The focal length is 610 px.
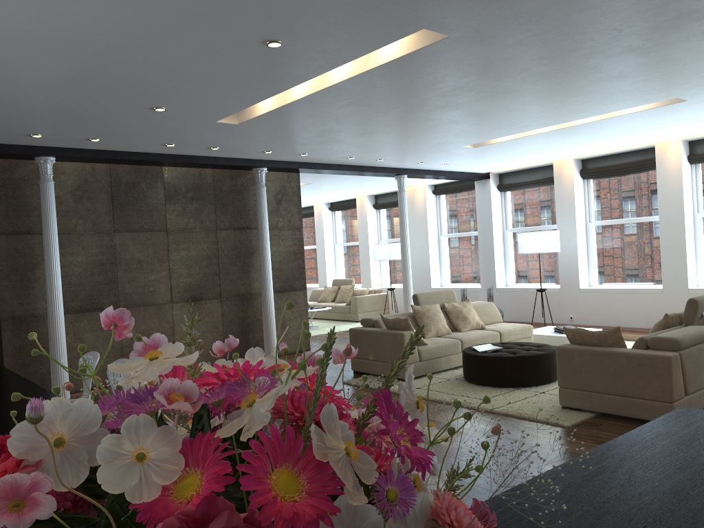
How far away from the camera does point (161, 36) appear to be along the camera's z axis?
392 cm

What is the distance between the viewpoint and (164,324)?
8.38m

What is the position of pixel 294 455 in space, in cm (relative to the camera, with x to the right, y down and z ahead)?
(-4, 12, 40)

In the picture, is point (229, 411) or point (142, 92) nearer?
point (229, 411)

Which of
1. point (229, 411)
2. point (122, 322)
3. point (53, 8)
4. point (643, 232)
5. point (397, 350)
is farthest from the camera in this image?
point (643, 232)

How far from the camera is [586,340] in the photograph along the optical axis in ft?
17.6

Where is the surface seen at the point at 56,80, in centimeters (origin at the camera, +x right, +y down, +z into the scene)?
(-227, -141, 470)

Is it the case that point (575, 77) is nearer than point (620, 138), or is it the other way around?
point (575, 77)

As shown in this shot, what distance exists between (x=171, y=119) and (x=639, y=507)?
5770 millimetres

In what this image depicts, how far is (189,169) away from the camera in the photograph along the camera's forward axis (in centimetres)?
867

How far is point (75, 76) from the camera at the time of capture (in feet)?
15.2

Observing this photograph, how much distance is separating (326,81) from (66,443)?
5.20 meters

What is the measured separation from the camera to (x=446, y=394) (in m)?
6.31

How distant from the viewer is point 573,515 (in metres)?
1.30

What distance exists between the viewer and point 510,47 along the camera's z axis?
14.9 ft

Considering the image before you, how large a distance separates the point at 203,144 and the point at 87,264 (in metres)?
2.15

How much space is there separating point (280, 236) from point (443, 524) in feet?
30.3

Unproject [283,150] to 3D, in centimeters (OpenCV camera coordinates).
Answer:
(-93, -155, 833)

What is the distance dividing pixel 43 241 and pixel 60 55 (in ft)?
12.1

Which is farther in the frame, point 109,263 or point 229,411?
point 109,263

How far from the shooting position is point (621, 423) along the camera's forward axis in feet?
16.4

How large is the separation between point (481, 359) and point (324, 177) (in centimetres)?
577

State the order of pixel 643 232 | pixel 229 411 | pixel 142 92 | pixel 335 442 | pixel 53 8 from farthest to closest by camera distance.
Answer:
pixel 643 232 → pixel 142 92 → pixel 53 8 → pixel 229 411 → pixel 335 442
